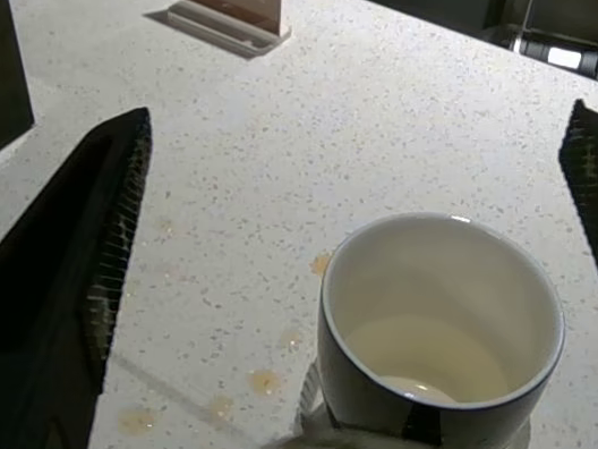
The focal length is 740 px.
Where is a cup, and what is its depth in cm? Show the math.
Pixel: (442, 325)
Edges: (402, 437), (471, 223)
Apparent span = sqrt((471 - 402)^2 + (437 - 223)^2) = 225 px
Physical span ≈ 9.0 cm
Distance from the camera = focal length * physical span / apparent span = 740 * 9.0 / 225 = 29.6 cm
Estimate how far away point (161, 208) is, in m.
0.444
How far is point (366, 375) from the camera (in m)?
0.256
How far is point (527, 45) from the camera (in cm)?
128.7
